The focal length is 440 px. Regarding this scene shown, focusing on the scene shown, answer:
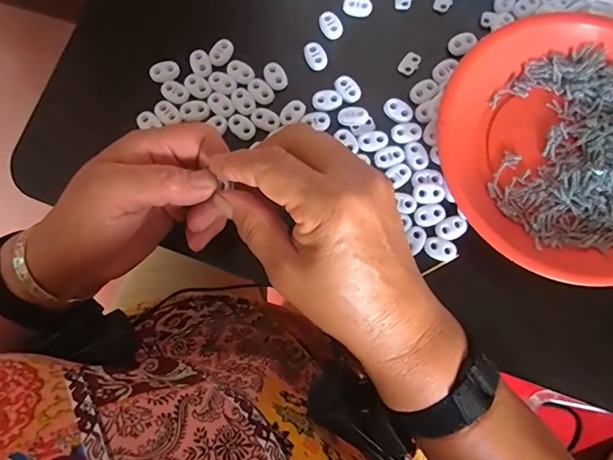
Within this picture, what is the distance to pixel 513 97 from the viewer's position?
341 millimetres

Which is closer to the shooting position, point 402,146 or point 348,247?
point 348,247

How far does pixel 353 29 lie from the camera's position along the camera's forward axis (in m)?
0.352

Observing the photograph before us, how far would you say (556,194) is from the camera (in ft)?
1.068

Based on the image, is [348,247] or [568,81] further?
[568,81]

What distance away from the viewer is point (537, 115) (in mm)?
339

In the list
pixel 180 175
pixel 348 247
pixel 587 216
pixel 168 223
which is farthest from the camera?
pixel 587 216

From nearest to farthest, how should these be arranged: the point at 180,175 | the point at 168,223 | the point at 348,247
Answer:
the point at 348,247 → the point at 180,175 → the point at 168,223

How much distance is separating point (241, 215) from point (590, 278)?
23.7 cm

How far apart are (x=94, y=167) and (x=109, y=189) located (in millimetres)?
20

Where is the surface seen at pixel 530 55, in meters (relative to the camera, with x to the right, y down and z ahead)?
(0.170, -0.133, 0.339)

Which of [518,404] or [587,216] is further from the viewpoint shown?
[587,216]

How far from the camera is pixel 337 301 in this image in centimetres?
20.8

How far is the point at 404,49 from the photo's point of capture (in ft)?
1.150

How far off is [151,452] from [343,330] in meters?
0.105

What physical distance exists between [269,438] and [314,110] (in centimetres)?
22.7

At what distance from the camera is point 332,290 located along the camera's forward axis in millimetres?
206

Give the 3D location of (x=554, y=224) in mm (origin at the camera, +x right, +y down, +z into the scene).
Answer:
(179, -4, 326)

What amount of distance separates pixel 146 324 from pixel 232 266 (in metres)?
0.091

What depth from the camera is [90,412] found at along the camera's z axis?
218 mm

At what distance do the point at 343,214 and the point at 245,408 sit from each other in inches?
4.67

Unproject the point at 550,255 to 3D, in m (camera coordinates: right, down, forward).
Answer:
(0.169, 0.017, 0.312)

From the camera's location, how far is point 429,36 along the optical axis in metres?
0.352
